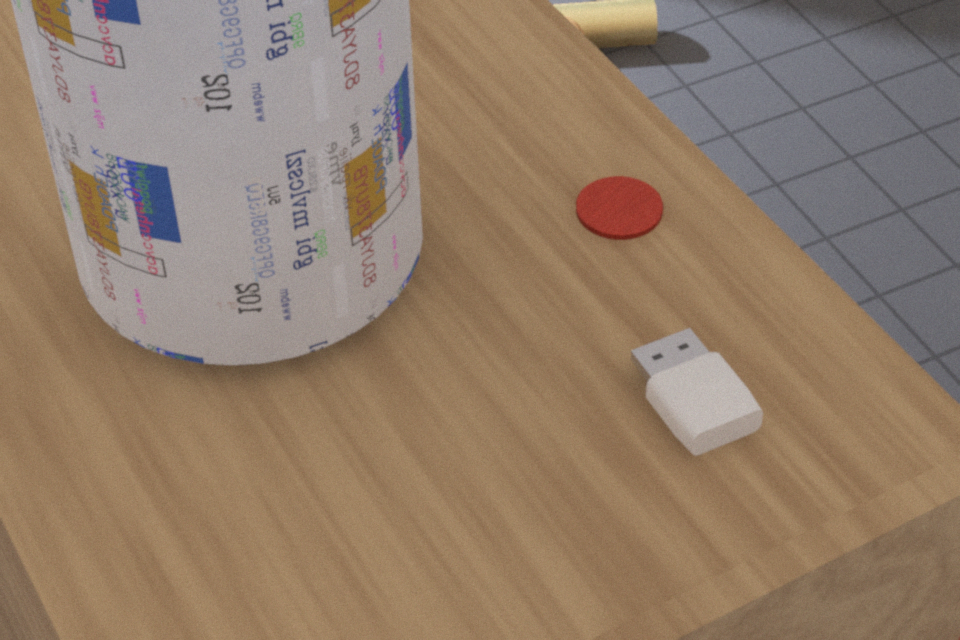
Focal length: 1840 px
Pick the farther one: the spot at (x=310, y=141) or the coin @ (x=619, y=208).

the coin @ (x=619, y=208)

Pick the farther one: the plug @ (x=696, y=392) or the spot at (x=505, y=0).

the spot at (x=505, y=0)

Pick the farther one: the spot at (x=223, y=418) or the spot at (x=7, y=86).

the spot at (x=7, y=86)

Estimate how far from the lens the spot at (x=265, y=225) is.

around 13.8 inches

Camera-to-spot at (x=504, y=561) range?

around 13.7 inches

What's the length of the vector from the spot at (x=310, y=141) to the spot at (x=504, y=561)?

around 3.4 inches

